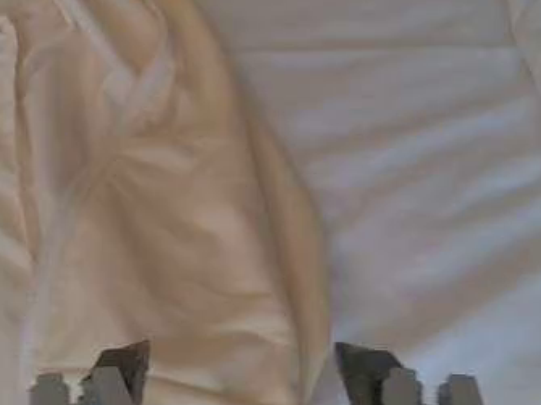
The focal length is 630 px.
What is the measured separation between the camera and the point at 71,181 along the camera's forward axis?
37.7 centimetres

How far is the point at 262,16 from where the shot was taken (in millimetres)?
516

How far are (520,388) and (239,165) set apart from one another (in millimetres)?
199

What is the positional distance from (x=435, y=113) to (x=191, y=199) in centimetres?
19.6

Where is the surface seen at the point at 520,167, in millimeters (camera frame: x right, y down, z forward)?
(165, -23, 437)

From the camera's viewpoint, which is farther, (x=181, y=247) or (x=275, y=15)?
(x=275, y=15)

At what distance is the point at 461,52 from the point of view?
0.51 m

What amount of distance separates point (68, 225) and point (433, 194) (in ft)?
0.75

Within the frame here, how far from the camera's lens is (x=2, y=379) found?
0.31 meters

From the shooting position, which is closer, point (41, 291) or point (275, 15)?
point (41, 291)

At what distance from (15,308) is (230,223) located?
0.13m

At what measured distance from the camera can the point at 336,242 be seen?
38.7cm

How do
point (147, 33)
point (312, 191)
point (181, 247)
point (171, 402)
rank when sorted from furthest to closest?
1. point (147, 33)
2. point (312, 191)
3. point (181, 247)
4. point (171, 402)

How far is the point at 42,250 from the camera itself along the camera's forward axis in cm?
34.7

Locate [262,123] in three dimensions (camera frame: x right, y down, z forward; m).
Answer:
(-0.006, -0.053, 0.431)

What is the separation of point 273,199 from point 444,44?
0.725 feet

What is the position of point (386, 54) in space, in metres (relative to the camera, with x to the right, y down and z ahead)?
(0.088, -0.114, 0.499)

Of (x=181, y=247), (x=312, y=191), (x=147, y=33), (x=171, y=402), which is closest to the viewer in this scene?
(x=171, y=402)

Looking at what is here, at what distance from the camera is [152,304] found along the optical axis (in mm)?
326

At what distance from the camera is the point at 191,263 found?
1.135 ft

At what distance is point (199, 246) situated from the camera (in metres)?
0.35

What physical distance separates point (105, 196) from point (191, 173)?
0.05m

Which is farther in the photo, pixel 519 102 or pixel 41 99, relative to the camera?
pixel 519 102
